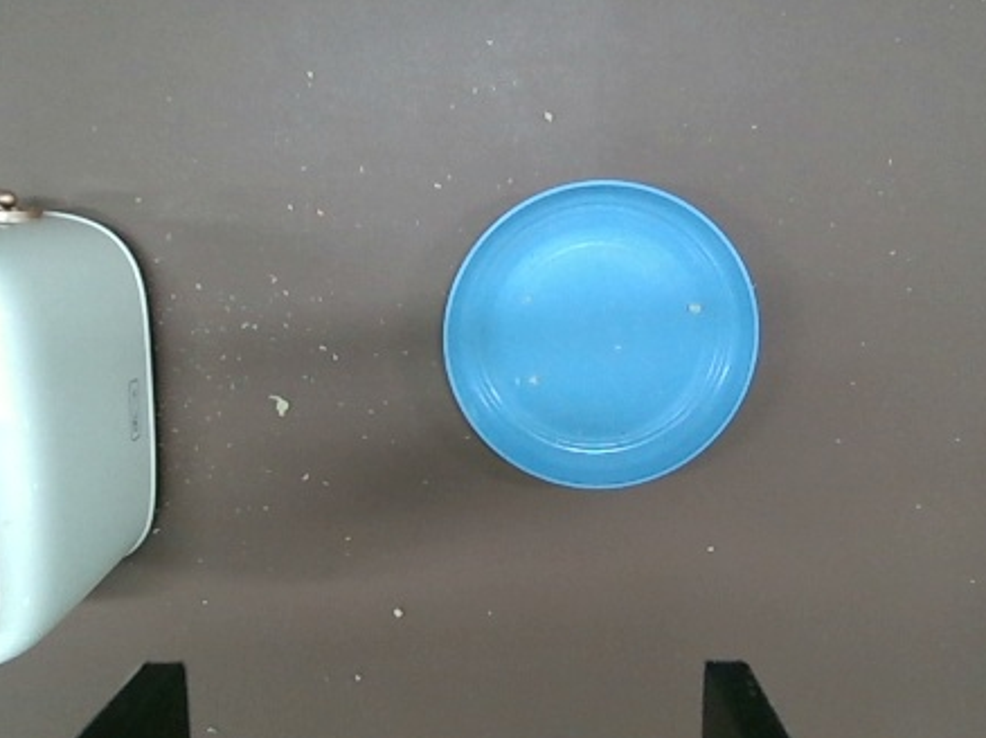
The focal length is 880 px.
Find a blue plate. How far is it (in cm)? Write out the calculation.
Position in the image: (599, 327)
Edges: (444, 334), (757, 334)
Size in the image = 757 − 444 = 313 px
Actual size ≈ 19.8 cm
Distance = focal length × actual size ÷ size in the image = 880 × 19.8 ÷ 313 = 55.7 cm
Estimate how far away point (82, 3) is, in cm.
52.2
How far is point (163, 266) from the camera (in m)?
0.555
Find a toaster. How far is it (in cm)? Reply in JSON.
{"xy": [10, 304], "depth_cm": 40.9}
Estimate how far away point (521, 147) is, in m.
0.547
